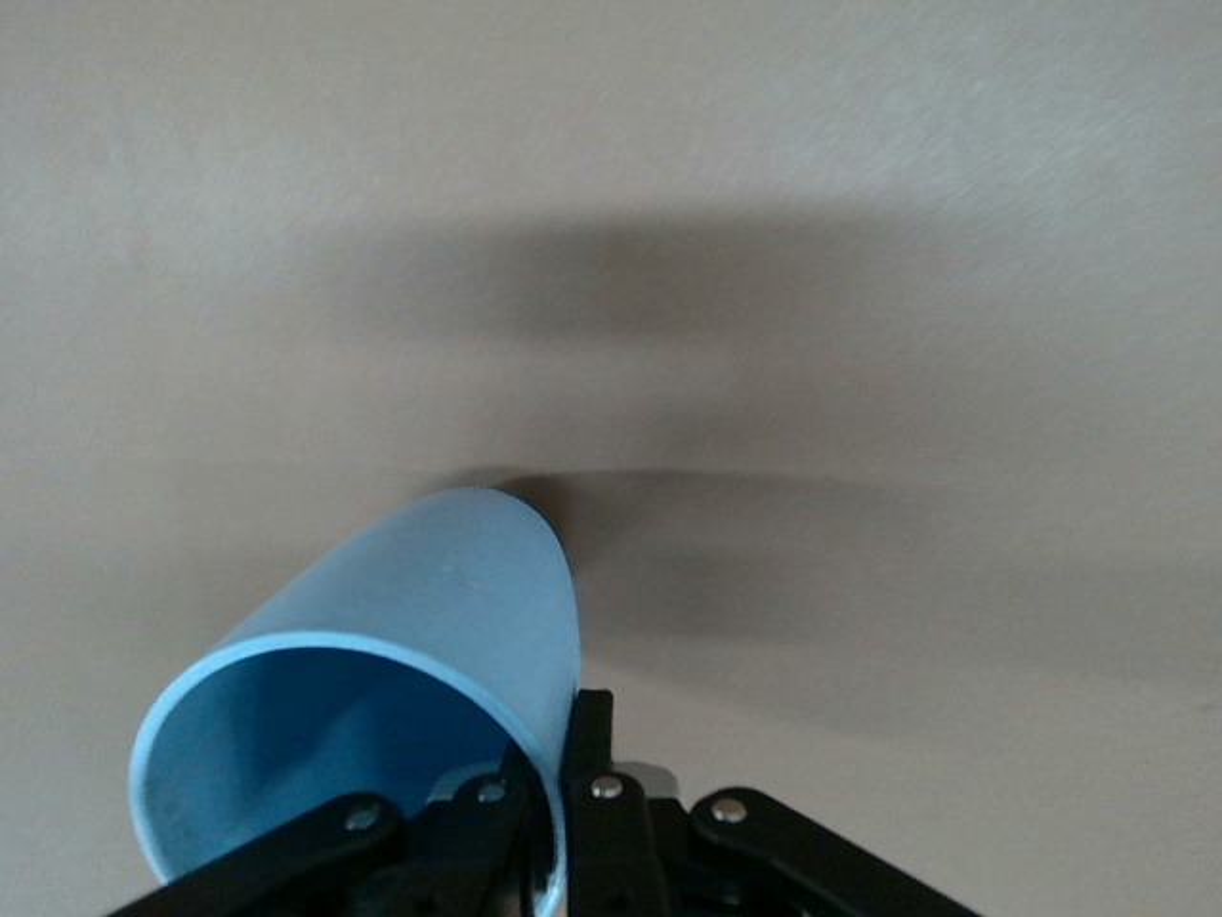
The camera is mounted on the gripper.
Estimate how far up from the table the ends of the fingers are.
Approx. 7.2cm
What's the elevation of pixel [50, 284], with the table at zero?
Approx. 0.0cm
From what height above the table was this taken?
Approx. 20.3cm
